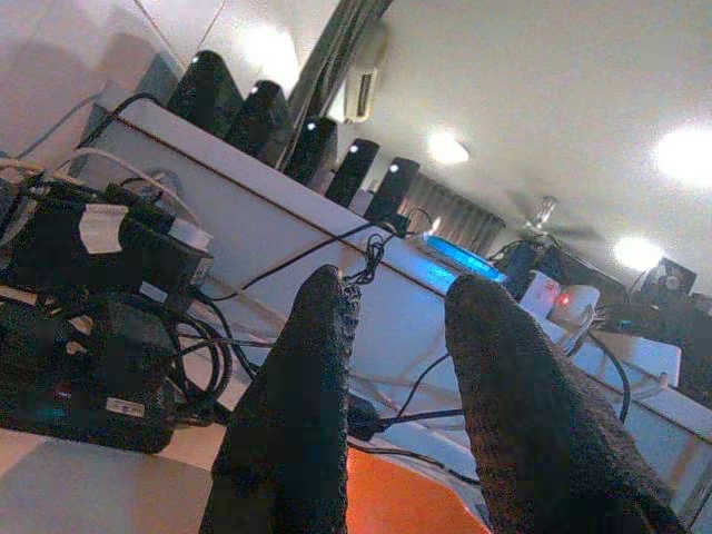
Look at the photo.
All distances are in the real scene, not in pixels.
measured distance the spot at pixel [363, 230] to the spot at pixel [124, 397] ... 330 mm
measured depth of the spot at pixel [264, 21] ... 823 mm
depth to the spot at pixel [124, 397] ... 282 mm
